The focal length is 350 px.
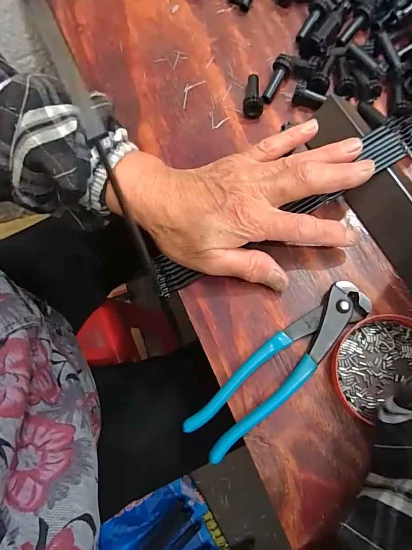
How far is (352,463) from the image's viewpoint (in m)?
0.229

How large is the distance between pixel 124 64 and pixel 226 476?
38.01 inches

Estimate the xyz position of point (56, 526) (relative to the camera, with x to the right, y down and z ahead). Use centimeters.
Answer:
(-7.3, 12.7, 16.7)

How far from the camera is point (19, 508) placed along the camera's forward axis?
179 mm

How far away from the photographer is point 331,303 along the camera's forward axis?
10.01 inches

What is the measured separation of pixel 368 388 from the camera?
24.1cm

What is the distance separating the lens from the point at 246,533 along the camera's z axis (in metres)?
0.876

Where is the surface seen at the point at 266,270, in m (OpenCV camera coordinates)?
(0.047, -0.001, 0.258)

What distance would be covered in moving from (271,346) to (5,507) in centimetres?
18.3

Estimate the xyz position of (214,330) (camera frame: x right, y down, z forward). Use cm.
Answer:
(0.9, 4.7, 27.3)

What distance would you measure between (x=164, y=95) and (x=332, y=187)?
0.187 m

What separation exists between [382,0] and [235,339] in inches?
13.10

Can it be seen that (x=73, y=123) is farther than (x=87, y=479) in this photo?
Yes

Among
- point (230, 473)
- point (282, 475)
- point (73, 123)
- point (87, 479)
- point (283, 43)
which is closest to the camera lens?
point (87, 479)

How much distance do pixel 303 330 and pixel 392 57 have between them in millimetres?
246

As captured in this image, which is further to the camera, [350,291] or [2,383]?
[350,291]

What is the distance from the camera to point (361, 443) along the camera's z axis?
232 mm

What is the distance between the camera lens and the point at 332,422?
0.240 metres

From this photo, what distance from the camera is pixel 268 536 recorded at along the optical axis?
34.16 inches

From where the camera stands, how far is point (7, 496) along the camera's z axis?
180mm

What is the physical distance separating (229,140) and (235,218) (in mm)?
108

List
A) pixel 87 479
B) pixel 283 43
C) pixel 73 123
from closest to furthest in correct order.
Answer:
1. pixel 87 479
2. pixel 73 123
3. pixel 283 43

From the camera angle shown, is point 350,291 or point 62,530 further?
point 350,291
